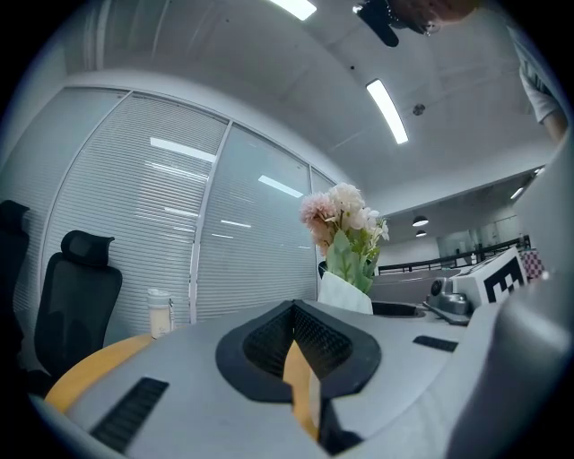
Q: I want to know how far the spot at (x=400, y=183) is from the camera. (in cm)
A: 252.4 centimetres.
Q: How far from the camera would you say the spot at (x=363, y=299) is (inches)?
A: 4.4 inches.
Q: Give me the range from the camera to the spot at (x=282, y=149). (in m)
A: 1.437 metres.
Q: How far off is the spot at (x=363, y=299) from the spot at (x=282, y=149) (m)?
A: 1.680 metres.
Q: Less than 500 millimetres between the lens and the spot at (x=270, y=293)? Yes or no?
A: No.
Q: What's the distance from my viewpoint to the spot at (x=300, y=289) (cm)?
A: 116.0 centimetres.
